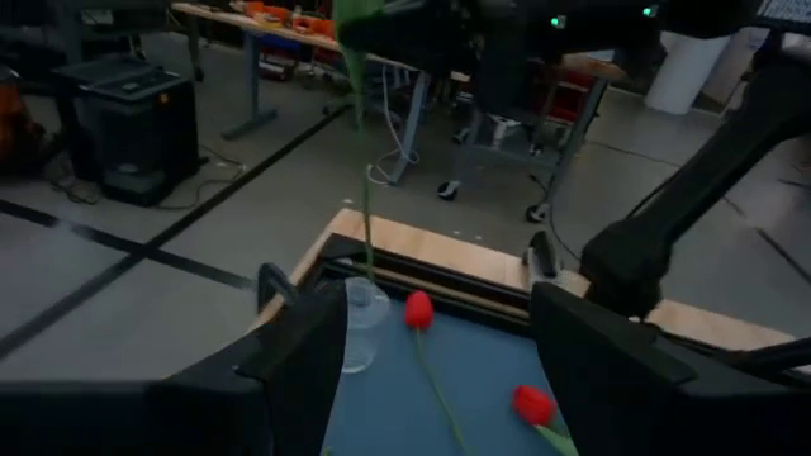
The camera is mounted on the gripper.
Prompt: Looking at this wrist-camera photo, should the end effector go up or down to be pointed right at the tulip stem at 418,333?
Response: down

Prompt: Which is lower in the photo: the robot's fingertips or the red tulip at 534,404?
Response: the red tulip at 534,404

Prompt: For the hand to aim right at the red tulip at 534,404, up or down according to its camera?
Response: down

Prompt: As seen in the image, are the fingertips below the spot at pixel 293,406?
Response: no

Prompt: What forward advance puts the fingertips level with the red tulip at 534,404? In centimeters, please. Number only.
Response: 23.4

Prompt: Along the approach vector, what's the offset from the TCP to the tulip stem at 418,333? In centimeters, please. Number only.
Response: 33.1

